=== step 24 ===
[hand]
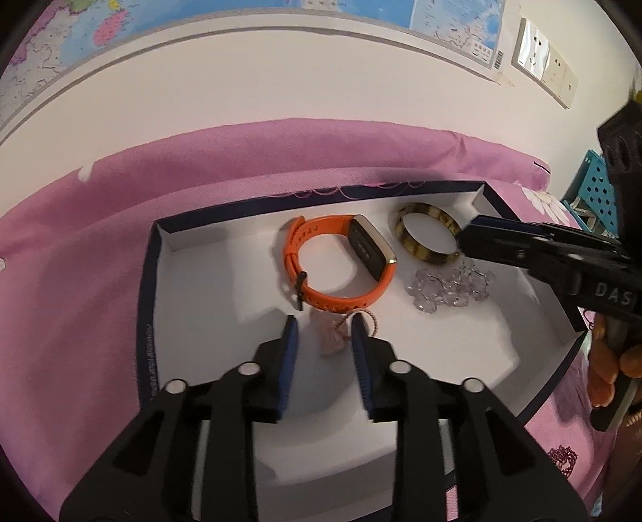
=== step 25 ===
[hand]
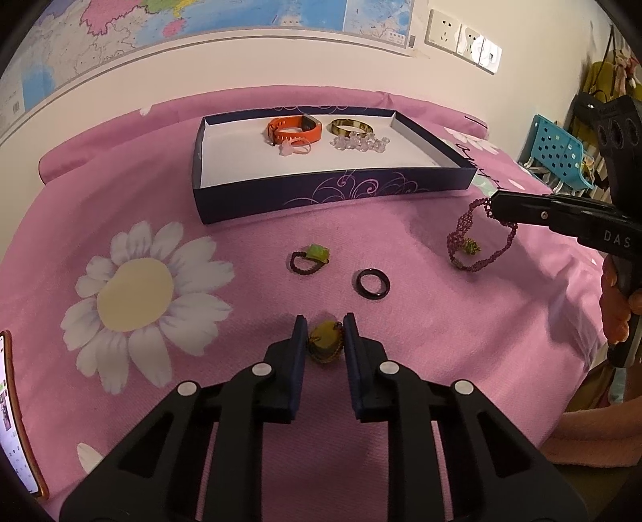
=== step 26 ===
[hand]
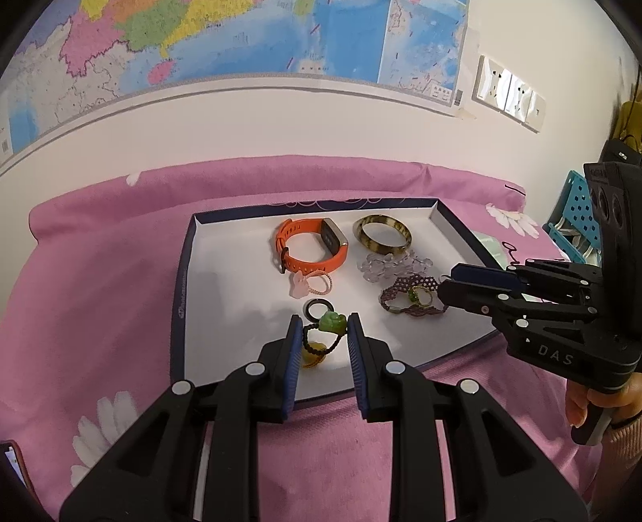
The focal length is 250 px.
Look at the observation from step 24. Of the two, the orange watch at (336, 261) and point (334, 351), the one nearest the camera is point (334, 351).
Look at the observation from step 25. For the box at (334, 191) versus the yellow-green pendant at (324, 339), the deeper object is the box.
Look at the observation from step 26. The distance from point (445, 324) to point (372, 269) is 8.6 cm.
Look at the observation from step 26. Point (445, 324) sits 19.3 cm from the camera.
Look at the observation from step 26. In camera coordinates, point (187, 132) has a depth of 24.9 cm.
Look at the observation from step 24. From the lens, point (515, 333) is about 14.0 cm away.
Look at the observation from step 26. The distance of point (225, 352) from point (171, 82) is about 30.2 cm.
